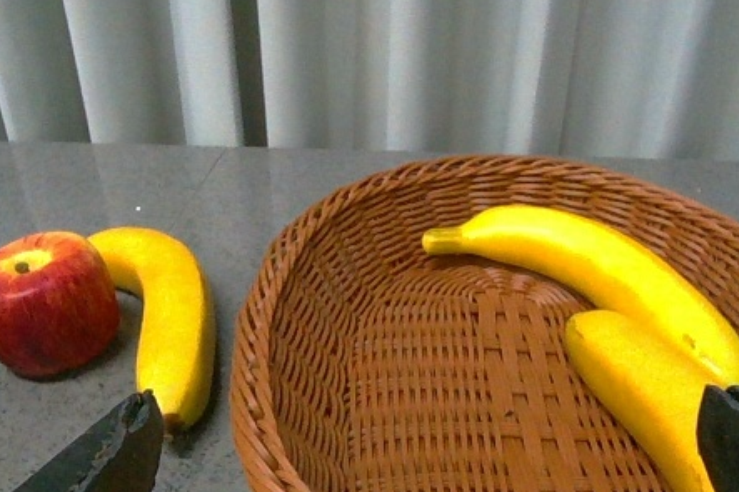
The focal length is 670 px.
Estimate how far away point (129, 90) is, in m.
0.637
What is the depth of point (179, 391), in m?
0.293
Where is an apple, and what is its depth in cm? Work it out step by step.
Position in the image: (42, 299)
Edge pixels: (13, 242), (76, 368)
Size in pixels = sqrt((76 - 13)**2 + (368 - 242)**2) = 141 px
Physical size ~ 7.2 cm
Depth = focal length * physical size / size in pixels = 670 * 7.2 / 141 = 34.2 cm
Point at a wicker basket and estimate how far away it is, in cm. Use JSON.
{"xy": [439, 469], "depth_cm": 27.8}
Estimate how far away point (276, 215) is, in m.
0.507
